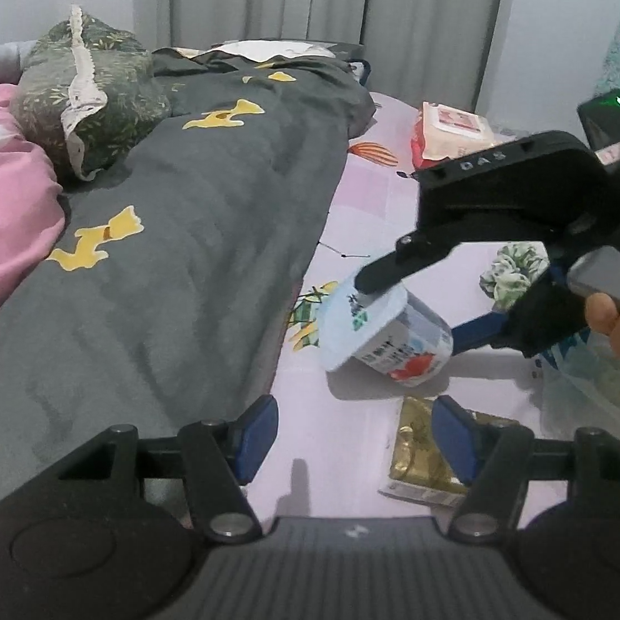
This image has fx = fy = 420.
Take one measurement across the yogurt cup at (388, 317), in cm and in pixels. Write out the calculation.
Actual span ≈ 4.4 cm
Edges: (378, 371), (394, 287)
Span in the image = sqrt((394 - 378)^2 + (371 - 287)^2) = 86 px
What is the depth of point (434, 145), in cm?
47.1
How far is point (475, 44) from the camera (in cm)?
191.3
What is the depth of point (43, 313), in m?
0.18
